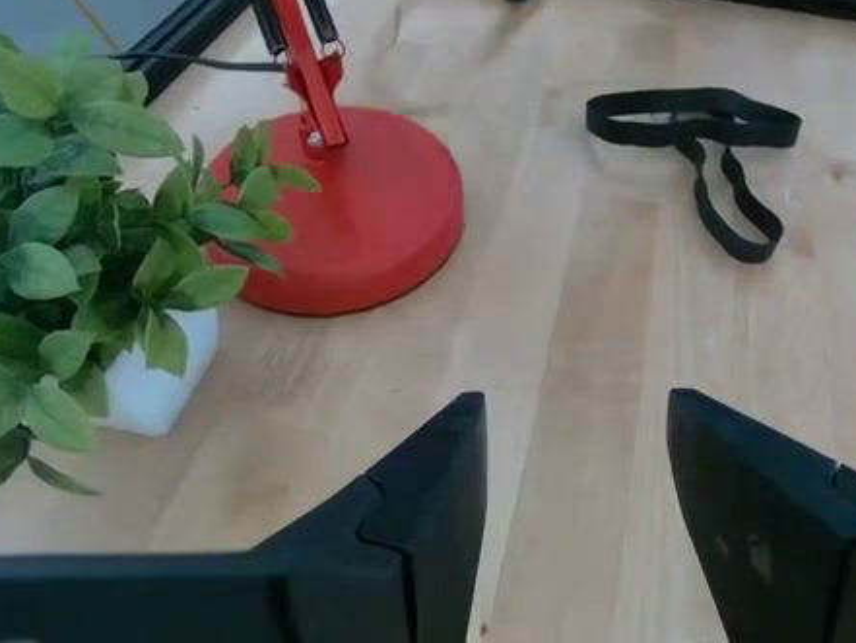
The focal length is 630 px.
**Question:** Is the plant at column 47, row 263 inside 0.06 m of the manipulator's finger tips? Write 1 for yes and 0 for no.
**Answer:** 0

